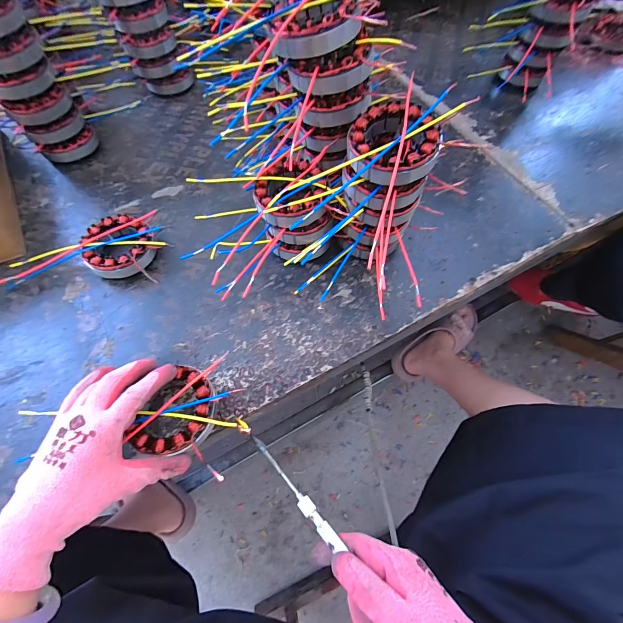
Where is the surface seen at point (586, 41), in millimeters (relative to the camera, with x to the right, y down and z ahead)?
(580, -568, 693)

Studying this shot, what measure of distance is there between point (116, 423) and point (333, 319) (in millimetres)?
242

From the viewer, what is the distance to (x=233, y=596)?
701 millimetres

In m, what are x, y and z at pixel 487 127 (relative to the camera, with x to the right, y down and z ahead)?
(0.304, -0.318, 0.568)

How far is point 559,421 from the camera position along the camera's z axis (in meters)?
0.44

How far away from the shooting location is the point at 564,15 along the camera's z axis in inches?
20.37

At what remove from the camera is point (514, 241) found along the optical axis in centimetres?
46.0

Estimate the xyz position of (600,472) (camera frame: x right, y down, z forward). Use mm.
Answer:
(317, 176, 361)

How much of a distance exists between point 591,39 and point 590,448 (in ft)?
2.73

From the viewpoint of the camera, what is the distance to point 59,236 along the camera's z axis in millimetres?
457

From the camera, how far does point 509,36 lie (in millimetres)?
598

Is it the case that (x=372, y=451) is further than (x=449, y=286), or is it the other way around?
(x=372, y=451)

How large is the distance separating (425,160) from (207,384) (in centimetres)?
29.8

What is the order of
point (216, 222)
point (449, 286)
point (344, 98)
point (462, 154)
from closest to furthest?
point (344, 98) → point (449, 286) → point (216, 222) → point (462, 154)

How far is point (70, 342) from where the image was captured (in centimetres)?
38.5

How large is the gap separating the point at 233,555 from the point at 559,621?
2.124ft

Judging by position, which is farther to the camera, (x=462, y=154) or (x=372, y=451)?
(x=372, y=451)

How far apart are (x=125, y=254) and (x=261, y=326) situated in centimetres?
19.1

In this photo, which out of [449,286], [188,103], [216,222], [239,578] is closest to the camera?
[449,286]

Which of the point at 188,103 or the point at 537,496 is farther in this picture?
the point at 188,103

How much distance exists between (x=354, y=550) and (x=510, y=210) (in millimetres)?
483

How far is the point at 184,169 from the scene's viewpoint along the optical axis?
0.52m

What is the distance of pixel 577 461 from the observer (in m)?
0.40
